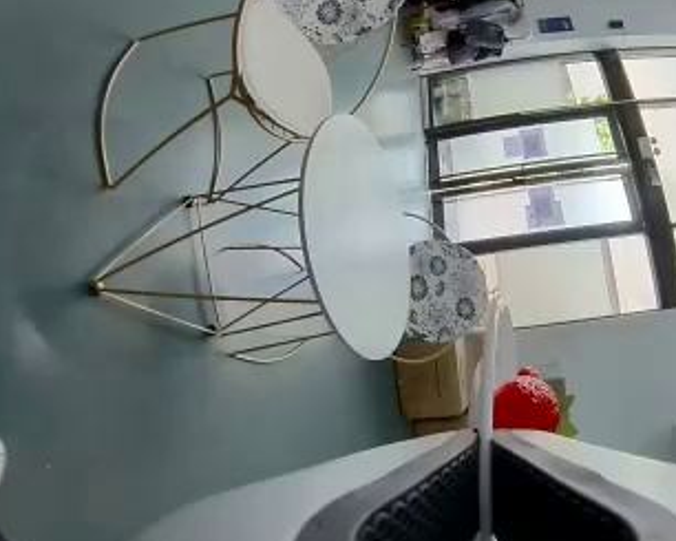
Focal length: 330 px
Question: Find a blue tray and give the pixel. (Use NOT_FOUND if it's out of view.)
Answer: NOT_FOUND

